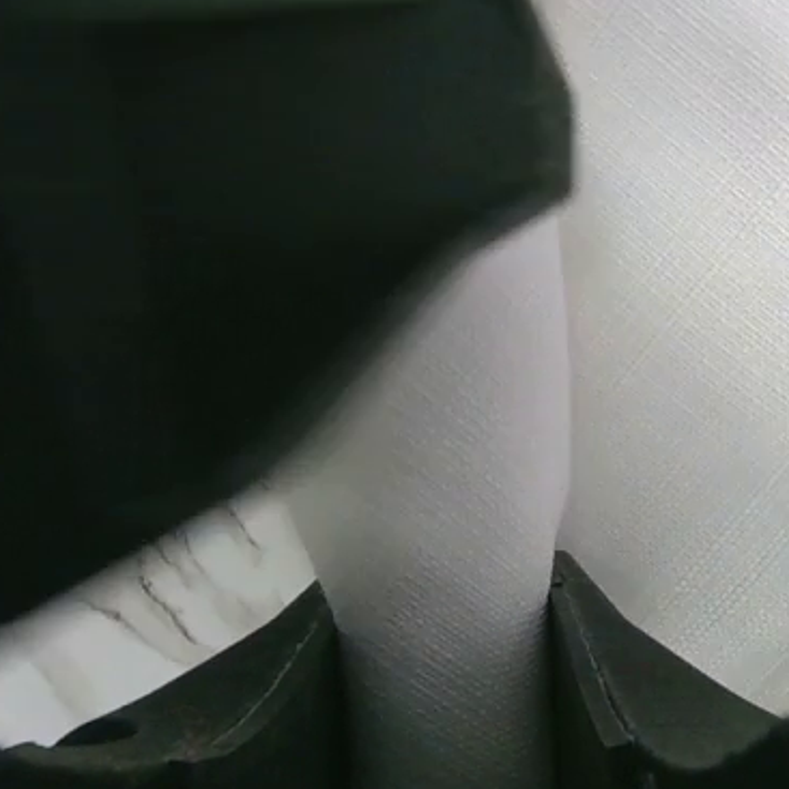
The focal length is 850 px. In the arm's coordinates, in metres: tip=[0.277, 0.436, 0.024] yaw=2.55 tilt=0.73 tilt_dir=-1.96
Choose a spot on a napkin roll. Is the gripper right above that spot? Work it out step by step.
Napkin roll: pixel (443, 585)
Going straight down, the gripper lands at: (457, 571)
Error right in the picture ≈ 0.004 m
Error up in the picture ≈ 0.006 m
Picture right, in the arm's axes = (cos(yaw), sin(yaw)) = (cos(2.55), sin(2.55)) = (-0.830, 0.558)
Picture up, in the arm's axes = (-sin(yaw), cos(yaw)) = (-0.558, -0.830)
Move = error right × picture right + error up × picture up = 0.004 × (-0.830, 0.558) + 0.006 × (-0.558, -0.830) = (-0.007, -0.003) m
New position = tip + move = (0.277, 0.436) + (-0.007, -0.003) = (0.270, 0.433) m
Distance to move = √((-0.007)² + (-0.003)²) = 0.008 m
Lined up (within 0.02 m)? 0.008 < 0.02, so yes
